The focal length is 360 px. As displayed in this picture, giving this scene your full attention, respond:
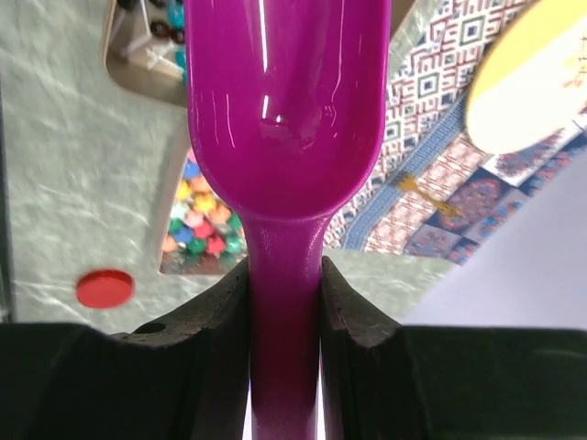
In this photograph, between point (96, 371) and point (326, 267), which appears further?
point (326, 267)

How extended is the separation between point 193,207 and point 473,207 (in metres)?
0.440

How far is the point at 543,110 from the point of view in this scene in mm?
456

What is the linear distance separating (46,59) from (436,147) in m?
0.404

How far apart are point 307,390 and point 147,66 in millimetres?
269

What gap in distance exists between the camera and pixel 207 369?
0.066 meters

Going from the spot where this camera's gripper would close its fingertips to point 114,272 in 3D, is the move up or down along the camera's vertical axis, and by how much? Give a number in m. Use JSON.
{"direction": "down", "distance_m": 0.045}

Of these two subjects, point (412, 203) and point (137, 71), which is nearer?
point (137, 71)

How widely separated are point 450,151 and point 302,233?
42.0 cm

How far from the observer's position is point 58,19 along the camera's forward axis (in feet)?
0.797

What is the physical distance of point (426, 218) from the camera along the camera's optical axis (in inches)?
21.97

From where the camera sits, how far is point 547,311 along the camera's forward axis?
57.9cm

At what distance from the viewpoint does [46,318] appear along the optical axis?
0.444 meters

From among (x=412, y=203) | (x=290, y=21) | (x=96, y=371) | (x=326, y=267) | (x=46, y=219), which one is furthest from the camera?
(x=412, y=203)

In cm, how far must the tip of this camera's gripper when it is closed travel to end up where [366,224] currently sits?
38.1

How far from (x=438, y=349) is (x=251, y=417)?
0.366 ft

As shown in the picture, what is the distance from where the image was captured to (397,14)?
0.881 ft

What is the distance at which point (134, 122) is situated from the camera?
309mm

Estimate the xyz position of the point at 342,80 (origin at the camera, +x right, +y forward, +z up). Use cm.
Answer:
(1.2, 10.3, 4.0)

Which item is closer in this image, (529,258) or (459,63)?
(459,63)

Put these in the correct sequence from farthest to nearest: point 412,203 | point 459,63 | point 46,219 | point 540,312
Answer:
point 540,312, point 412,203, point 459,63, point 46,219

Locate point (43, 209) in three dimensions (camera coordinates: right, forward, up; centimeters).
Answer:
(-24.4, 33.8, 0.9)

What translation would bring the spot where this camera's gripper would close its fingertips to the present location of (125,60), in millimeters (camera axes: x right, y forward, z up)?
(-127, 121, 138)

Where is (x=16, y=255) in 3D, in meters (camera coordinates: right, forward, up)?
(-0.291, 0.365, -0.038)

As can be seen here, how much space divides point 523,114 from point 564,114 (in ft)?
0.245

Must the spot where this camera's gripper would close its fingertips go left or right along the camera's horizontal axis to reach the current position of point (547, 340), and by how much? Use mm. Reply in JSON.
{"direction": "right", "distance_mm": 28}

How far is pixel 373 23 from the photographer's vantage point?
0.324 ft
